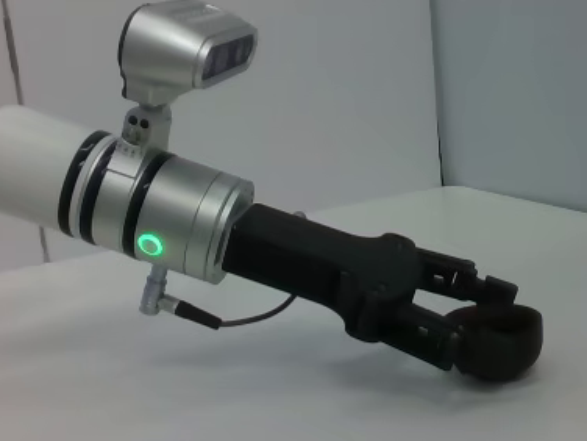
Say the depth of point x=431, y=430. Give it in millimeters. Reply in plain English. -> The camera sees point x=431, y=430 at a depth of 430mm.
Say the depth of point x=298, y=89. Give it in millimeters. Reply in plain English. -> The camera sees point x=298, y=89 at a depth of 897mm.
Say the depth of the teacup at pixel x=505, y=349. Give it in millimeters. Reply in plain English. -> The camera sees the teacup at pixel x=505, y=349 at a depth of 460mm.
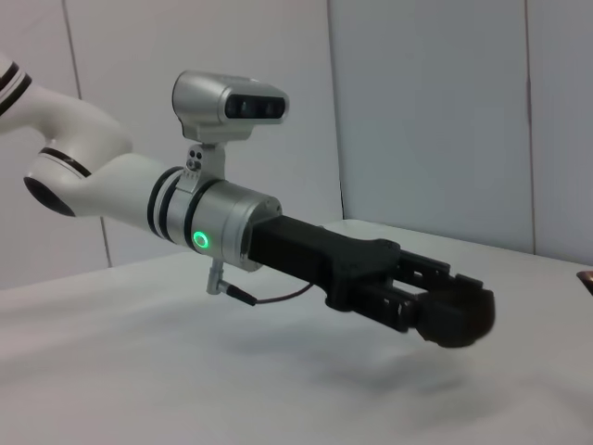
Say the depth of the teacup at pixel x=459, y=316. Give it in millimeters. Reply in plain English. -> The camera sees the teacup at pixel x=459, y=316 at a depth of 319mm.
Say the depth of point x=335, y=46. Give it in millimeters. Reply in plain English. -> The camera sees point x=335, y=46 at a depth of 924mm.
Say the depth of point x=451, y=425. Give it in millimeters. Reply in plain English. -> The camera sees point x=451, y=425 at a depth of 335mm.
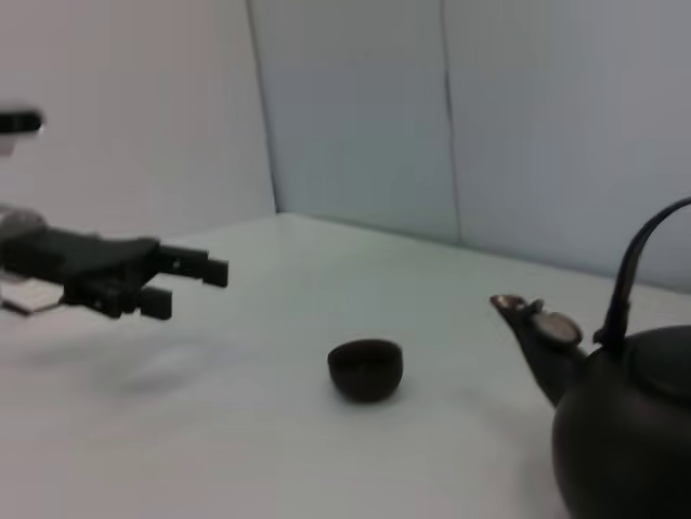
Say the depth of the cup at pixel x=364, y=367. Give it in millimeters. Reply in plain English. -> The camera sees the cup at pixel x=364, y=367 at a depth of 451mm.
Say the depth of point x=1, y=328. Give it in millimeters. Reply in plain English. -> The camera sees point x=1, y=328 at a depth of 663mm.
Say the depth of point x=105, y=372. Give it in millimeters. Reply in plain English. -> The camera sees point x=105, y=372 at a depth of 535mm.
